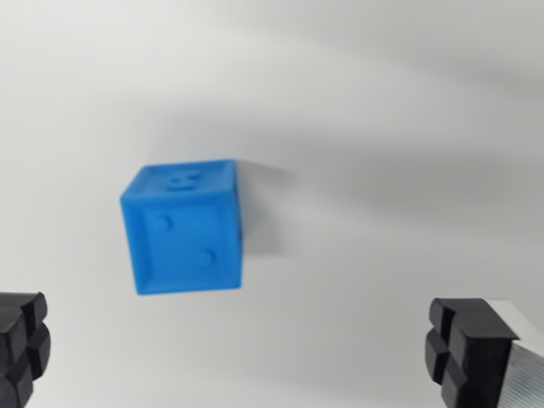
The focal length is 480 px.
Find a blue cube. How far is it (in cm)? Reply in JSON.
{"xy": [180, 206], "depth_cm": 23.1}
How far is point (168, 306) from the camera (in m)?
0.303
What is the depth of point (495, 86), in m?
0.260
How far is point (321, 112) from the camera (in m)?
0.265
